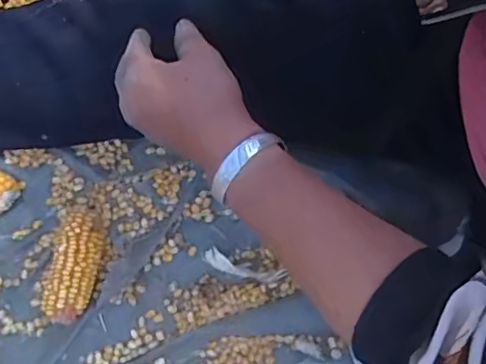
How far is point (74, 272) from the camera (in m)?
0.572
